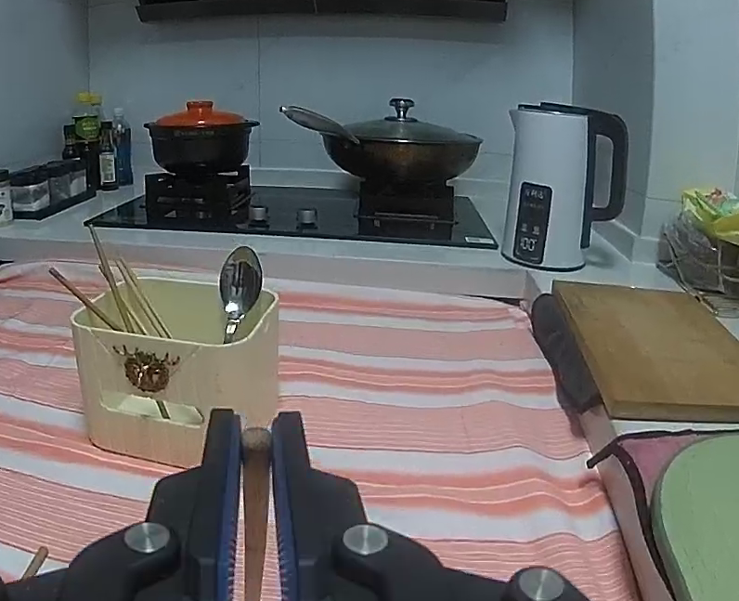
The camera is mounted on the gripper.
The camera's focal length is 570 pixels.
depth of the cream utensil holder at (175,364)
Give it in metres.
0.423 m

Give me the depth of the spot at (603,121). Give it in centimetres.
78.4 cm

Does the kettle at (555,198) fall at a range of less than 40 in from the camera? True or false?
true

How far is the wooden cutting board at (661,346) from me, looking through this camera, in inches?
22.1 in

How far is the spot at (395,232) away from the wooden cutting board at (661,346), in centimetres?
55.8 cm

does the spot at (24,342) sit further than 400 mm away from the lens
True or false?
true

